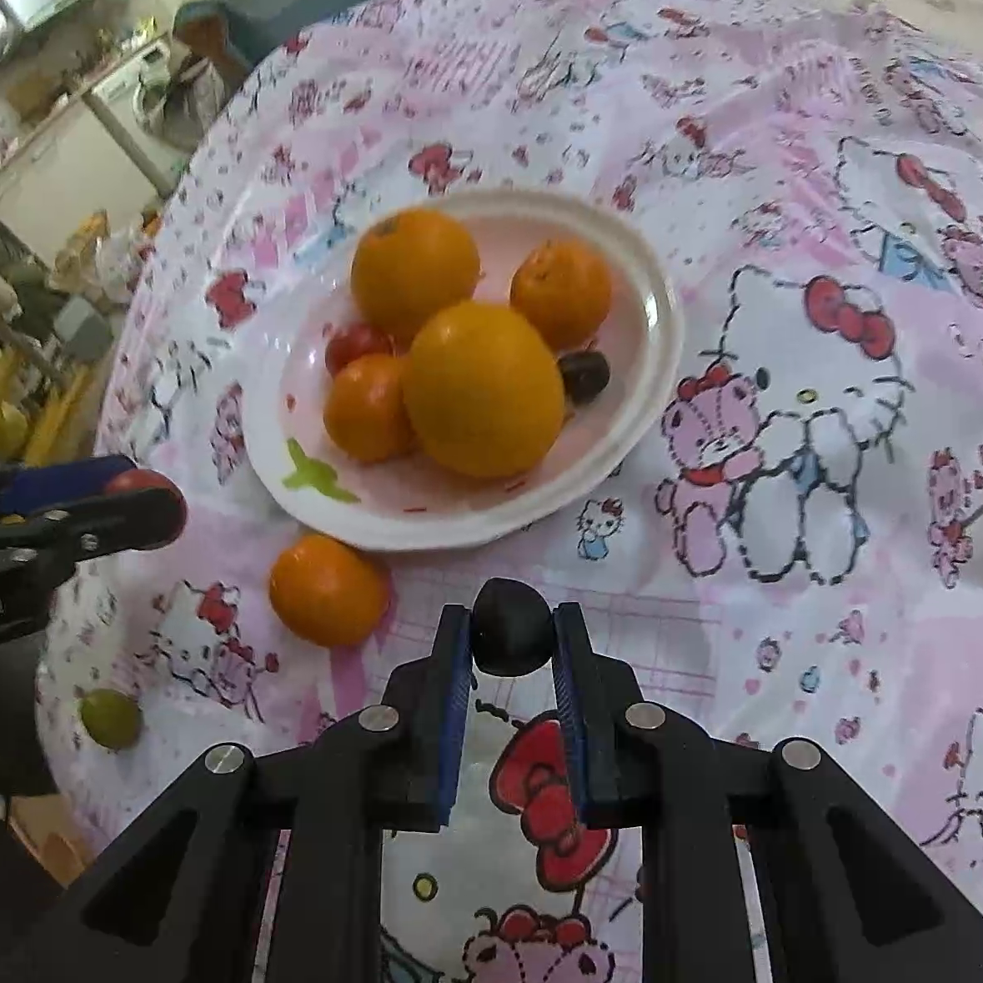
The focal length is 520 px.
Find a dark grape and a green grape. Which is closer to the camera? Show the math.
Dark grape: pixel (584, 372), depth: about 19.3 cm
Green grape: pixel (109, 718), depth: about 16.3 cm
Comparison: 16.3 < 19.3
Closer to the camera: green grape
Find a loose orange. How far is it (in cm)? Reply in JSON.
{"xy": [328, 591], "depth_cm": 16.2}
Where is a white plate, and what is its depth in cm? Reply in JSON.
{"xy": [649, 370], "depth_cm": 18.4}
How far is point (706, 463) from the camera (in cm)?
16.7
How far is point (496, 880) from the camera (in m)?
0.124
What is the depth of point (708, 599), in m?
0.151
